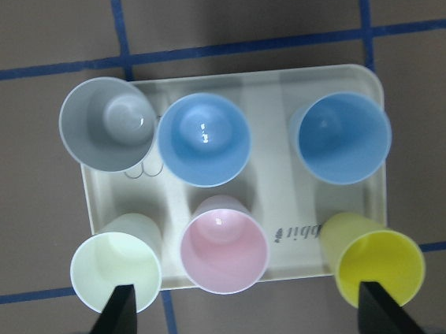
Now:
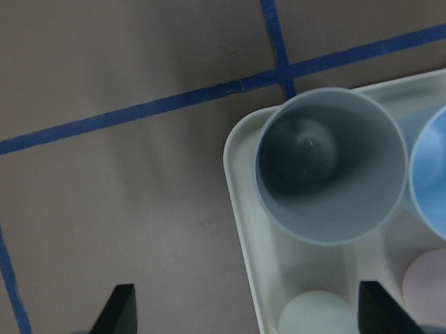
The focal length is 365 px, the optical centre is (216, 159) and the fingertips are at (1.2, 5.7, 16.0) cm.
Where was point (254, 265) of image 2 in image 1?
[93, 192]
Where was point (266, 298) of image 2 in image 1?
[101, 215]
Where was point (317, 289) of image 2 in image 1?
[139, 213]
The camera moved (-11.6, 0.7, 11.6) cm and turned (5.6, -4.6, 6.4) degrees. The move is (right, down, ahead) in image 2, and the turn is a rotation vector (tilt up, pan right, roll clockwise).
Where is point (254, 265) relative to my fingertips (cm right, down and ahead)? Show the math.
Match in image 1: (93, 192)
Lens distortion: small
Corrected for the turn = (93, 192) rotated by (-5.6, 4.6, -6.4) degrees = (130, 239)
Parallax in x = 130 − 254 = -124 px
Pixels from centre = 130 − 216 = -86 px
Depth = (focal length × move right − pixels from centre × move ahead) ÷ parallax = (365 × (-11.6) − (-86) × 11.6) ÷ (-124) = (-4234 − (-997.6)) ÷ (-124) = -3236.4 ÷ (-124) = 26.1 cm
Right of the camera = (x − centre x) × depth ÷ focal length = (254 − 216) × 26.1 ÷ 365 = 2.7 cm
Down from the camera = (y − centre y) × depth ÷ focal length = (265 − 159) × 26.1 ÷ 365 = 7.6 cm
Offset = (right, down, depth) − fingertips = (2.7, 7.6, 26.1) − (1.2, 5.7, 16.0) = (1.5, 1.9, 10.1) cm
Between the fingers? no
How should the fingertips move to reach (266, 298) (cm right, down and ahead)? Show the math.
Match in image 1: (101, 215)
Lens distortion: small
Corrected for the turn = (101, 215) rotated by (-5.6, 4.6, -6.4) degrees = (139, 262)
Parallax in x = 139 − 266 = -127 px
Pixels from centre = 139 − 216 = -77 px
Depth = (focal length × move right − pixels from centre × move ahead) ÷ parallax = (365 × (-11.6) − (-77) × 11.6) ÷ (-127) = (-4234 − (-893.2)) ÷ (-127) = -3340.8 ÷ (-127) = 26.3 cm
Right of the camera = (x − centre x) × depth ÷ focal length = (266 − 216) × 26.3 ÷ 365 = 3.6 cm
Down from the camera = (y − centre y) × depth ÷ focal length = (298 − 159) × 26.3 ÷ 365 = 10.0 cm
Offset = (right, down, depth) − fingertips = (3.6, 10.0, 26.3) − (1.2, 5.7, 16.0) = (2.4, 4.3, 10.3) cm
Between the fingers? no
